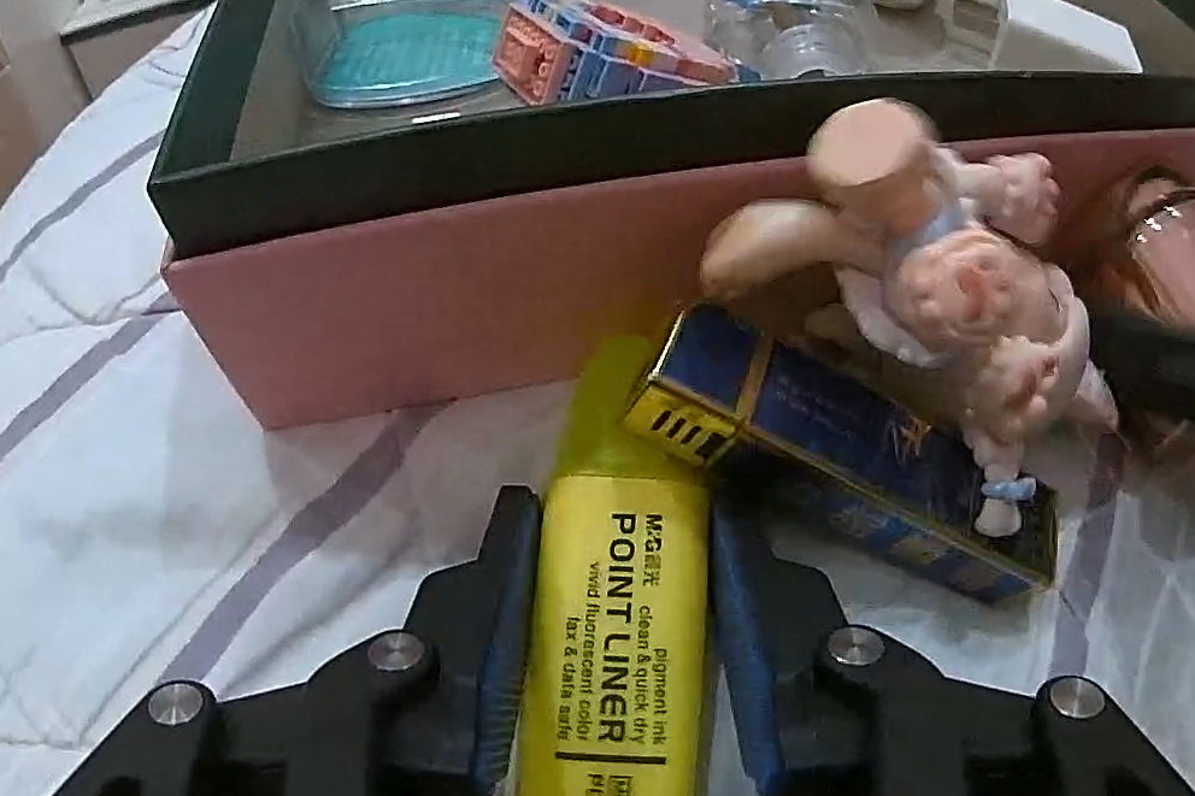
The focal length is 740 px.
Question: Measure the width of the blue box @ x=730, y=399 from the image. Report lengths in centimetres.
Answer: 2.2 cm

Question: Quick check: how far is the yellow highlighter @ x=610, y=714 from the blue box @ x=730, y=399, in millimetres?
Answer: 47 mm

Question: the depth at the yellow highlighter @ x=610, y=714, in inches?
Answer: 3.6 in

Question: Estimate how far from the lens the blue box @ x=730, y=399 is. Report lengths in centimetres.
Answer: 10.2 cm

